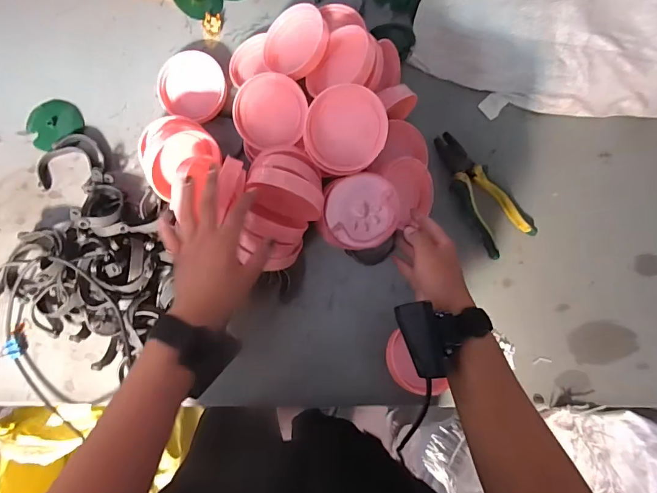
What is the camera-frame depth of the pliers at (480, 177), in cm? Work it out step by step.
Edges: (433, 142), (498, 252)
True size parallel to the image plane ≈ 18.8 cm
Size in the image = sqrt((498 - 433)^2 + (252 - 142)^2) = 128 px
Focal length ≈ 410 px
Distance = focal length * true size / size in the image = 410 * 18.8 / 128 = 60.2 cm
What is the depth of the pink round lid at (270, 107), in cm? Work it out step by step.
Edges: (265, 72), (265, 149)
True size parallel to the image plane ≈ 10.3 cm
Size in the image = 149 - 72 = 77 px
Distance = focal length * true size / size in the image = 410 * 10.3 / 77 = 54.8 cm
